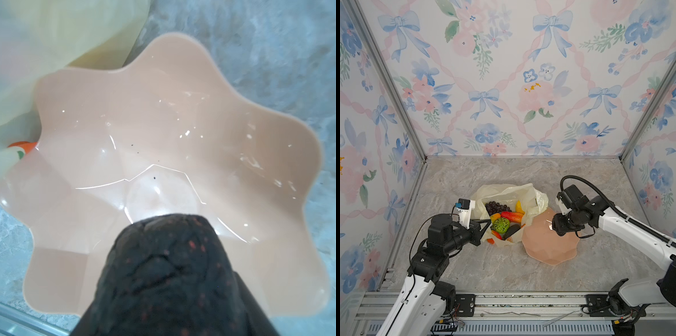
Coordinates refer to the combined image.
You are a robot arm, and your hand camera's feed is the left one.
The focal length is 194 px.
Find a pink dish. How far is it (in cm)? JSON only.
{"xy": [209, 120], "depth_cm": 16.3}
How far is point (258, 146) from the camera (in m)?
0.148
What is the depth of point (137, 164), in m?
0.198
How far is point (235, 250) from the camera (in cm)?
17.6
